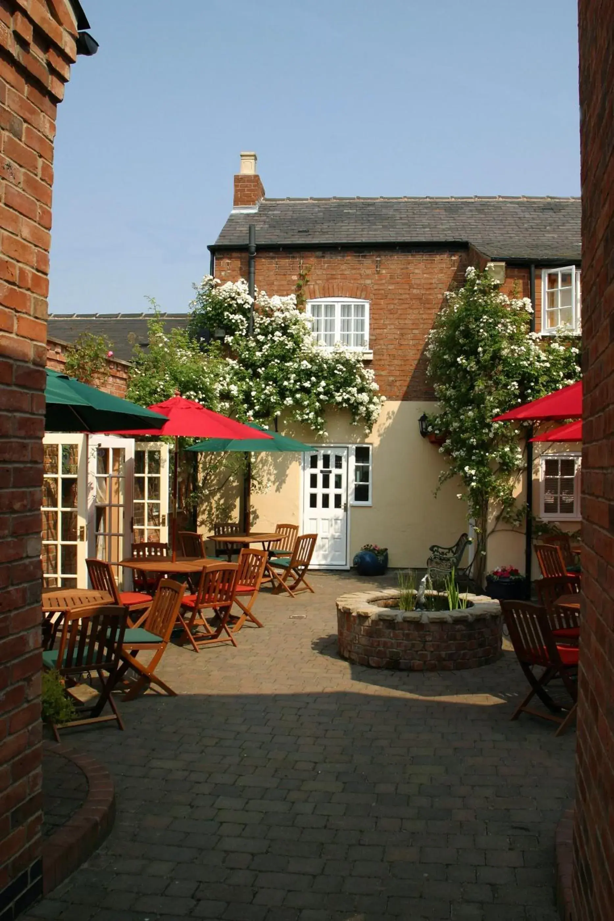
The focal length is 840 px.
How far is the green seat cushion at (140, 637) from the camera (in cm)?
666.4
